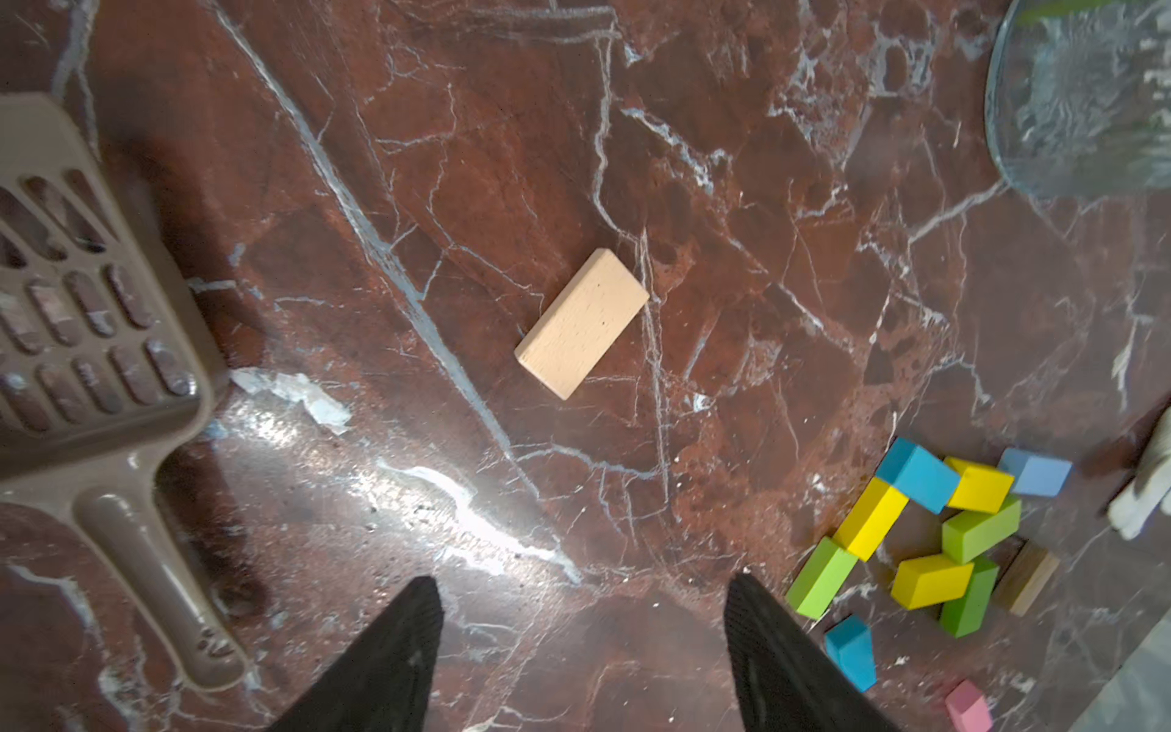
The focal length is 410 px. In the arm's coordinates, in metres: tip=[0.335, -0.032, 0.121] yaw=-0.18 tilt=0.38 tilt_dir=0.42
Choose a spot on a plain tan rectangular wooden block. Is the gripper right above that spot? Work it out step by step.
Plain tan rectangular wooden block: pixel (604, 296)
Going straight down, the gripper lands at: (512, 418)
Gap right in the picture: about 0.039 m
Gap up in the picture: about 0.054 m
Picture right, in the arm's axes = (cos(yaw), sin(yaw)) = (cos(-0.18), sin(-0.18)) = (0.984, -0.179)
Picture up, in the arm's axes = (-sin(yaw), cos(yaw)) = (0.179, 0.984)
Move = gap right * picture right + gap up * picture up = 0.039 * (0.984, -0.179) + 0.054 * (0.179, 0.984) = (0.048, 0.046) m
Goal = tip + move = (0.335, -0.032) + (0.048, 0.046) = (0.383, 0.014) m
Length of the move = sqrt(0.048^2 + 0.046^2) = 0.066 m
Lined up (within 0.02 m)? 0.066 >= 0.02, so no
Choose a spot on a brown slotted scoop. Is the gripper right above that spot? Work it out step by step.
Brown slotted scoop: pixel (111, 364)
Going straight down, the gripper lands at: (512, 418)
Gap right in the picture: about -0.141 m
Gap up in the picture: about 0.036 m
Picture right, in the arm's axes = (cos(yaw), sin(yaw)) = (cos(-0.18), sin(-0.18)) = (0.984, -0.179)
Picture up, in the arm's axes = (-sin(yaw), cos(yaw)) = (0.179, 0.984)
Move = gap right * picture right + gap up * picture up = -0.141 * (0.984, -0.179) + 0.036 * (0.179, 0.984) = (-0.132, 0.061) m
Goal = tip + move = (0.335, -0.032) + (-0.132, 0.061) = (0.203, 0.029) m
Length of the move = sqrt((-0.132)^2 + 0.061^2) = 0.145 m
Lined up (within 0.02 m)? 0.145 >= 0.02, so no
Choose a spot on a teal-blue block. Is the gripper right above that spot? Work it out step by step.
Teal-blue block: pixel (912, 468)
Going straight down, the gripper lands at: (512, 418)
Gap right in the picture: about 0.257 m
Gap up in the picture: about -0.059 m
Picture right, in the arm's axes = (cos(yaw), sin(yaw)) = (cos(-0.18), sin(-0.18)) = (0.984, -0.179)
Picture up, in the arm's axes = (-sin(yaw), cos(yaw)) = (0.179, 0.984)
Move = gap right * picture right + gap up * picture up = 0.257 * (0.984, -0.179) + (-0.059) * (0.179, 0.984) = (0.242, -0.104) m
Goal = tip + move = (0.335, -0.032) + (0.242, -0.104) = (0.577, -0.136) m
Length of the move = sqrt(0.242^2 + (-0.104)^2) = 0.263 m
Lined up (within 0.02 m)? 0.263 >= 0.02, so no
